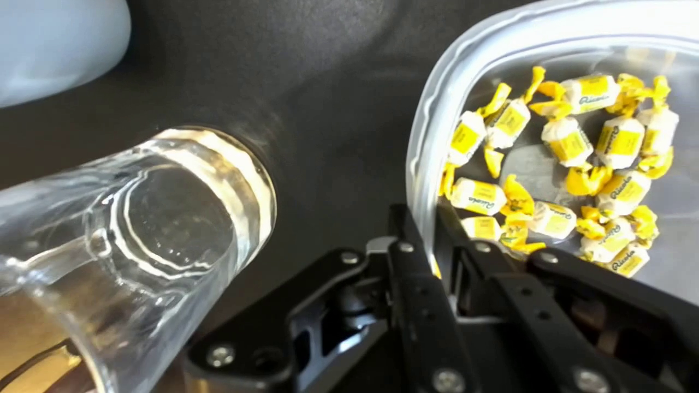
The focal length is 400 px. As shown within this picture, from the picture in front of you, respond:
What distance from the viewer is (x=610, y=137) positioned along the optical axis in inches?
7.73

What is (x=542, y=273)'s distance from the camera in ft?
0.385

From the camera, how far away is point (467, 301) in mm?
129

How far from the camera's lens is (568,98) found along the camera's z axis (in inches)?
7.45

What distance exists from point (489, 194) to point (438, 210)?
0.057m

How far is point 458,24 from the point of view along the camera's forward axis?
0.206 meters

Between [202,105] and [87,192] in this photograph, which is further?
[202,105]

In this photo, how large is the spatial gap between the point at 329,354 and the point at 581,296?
7.2cm

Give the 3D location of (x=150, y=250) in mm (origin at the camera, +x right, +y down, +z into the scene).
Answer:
(-112, 29, 223)

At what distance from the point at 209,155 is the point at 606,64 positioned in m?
0.198

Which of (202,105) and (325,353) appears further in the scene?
(202,105)

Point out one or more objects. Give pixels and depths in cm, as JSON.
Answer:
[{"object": "translucent rounded-square plastic bowl", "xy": [437, 114], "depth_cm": 16.8}]

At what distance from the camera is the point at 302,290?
10.6 cm

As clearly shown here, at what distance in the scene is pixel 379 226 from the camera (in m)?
0.245

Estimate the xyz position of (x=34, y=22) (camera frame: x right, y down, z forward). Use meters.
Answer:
(-0.125, -0.069, 0.158)

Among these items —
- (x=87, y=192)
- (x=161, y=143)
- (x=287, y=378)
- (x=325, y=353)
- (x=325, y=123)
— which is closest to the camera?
(x=287, y=378)

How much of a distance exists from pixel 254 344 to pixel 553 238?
0.610 feet

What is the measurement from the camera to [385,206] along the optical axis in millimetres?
241
